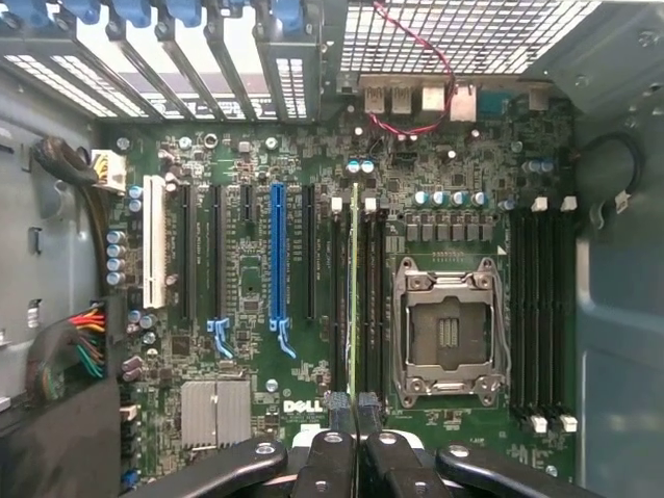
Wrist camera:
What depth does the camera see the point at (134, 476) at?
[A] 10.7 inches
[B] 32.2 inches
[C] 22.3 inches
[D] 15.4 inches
A
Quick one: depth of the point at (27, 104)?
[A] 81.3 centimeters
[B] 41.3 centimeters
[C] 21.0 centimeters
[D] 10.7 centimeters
C
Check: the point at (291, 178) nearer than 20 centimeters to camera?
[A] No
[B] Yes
A
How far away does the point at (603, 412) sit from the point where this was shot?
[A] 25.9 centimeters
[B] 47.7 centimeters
A
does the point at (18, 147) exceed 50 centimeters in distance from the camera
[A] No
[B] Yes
A
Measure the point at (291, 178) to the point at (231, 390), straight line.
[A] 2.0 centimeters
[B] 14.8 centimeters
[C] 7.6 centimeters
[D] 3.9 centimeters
B
